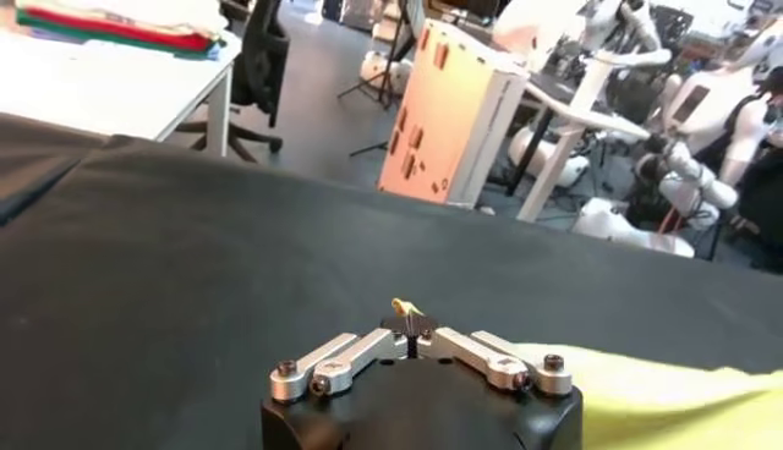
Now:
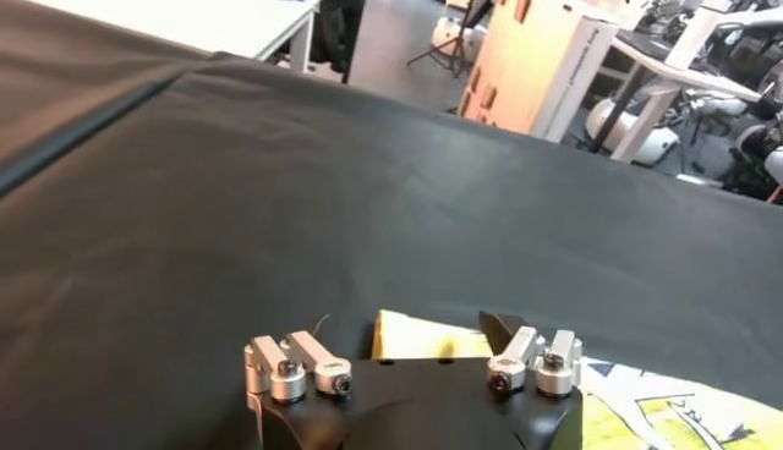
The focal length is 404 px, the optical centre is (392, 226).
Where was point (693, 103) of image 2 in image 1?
[597, 134]
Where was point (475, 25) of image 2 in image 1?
[401, 58]
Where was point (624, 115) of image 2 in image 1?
[542, 143]
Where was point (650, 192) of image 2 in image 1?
[563, 256]
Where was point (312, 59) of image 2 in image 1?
[236, 102]
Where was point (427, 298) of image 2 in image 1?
hidden
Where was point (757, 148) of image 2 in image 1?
[652, 175]
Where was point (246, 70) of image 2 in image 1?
[147, 157]
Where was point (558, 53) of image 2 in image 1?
[476, 101]
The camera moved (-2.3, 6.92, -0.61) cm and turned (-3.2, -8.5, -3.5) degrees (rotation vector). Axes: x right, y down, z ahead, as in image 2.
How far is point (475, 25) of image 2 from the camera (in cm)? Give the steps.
Same point in image 1: (401, 58)
Lens distortion: small
Corrected for the turn = (401, 58) rotated by (3.2, 8.5, 3.5) degrees = (474, 31)
Parallax in y = 31 - 25 = 6 px, too small to triangulate
Depth: about 346.1 cm
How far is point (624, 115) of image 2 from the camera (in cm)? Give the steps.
Same point in image 1: (542, 143)
Lens distortion: small
Corrected for the turn = (542, 143) rotated by (3.2, 8.5, 3.5) degrees = (623, 124)
Parallax in y = 124 - 115 = 9 px, too small to triangulate
Depth: about 264.8 cm
